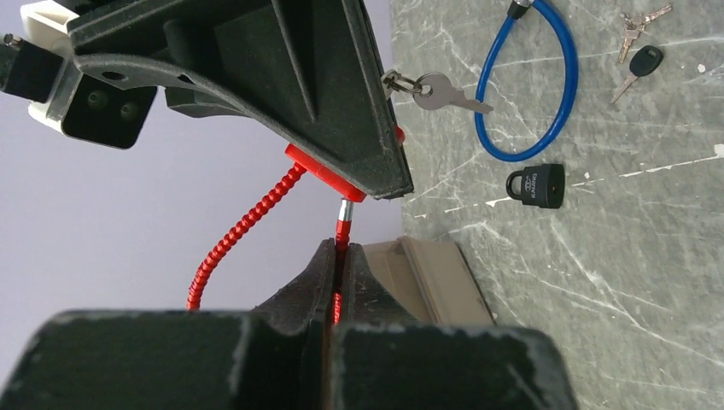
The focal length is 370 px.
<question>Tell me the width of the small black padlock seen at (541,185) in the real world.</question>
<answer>2.0 inches.</answer>
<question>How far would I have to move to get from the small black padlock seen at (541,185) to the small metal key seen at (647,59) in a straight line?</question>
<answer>6.6 inches.</answer>
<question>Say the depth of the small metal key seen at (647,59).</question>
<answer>14.8 inches.</answer>
